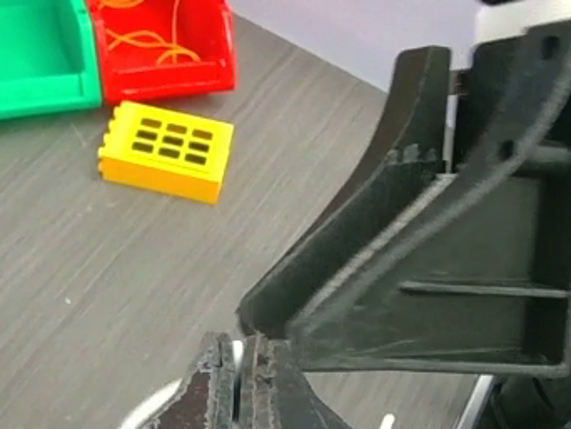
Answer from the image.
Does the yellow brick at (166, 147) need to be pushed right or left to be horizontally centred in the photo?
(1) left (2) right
2
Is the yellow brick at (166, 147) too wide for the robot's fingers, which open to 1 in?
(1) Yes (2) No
1
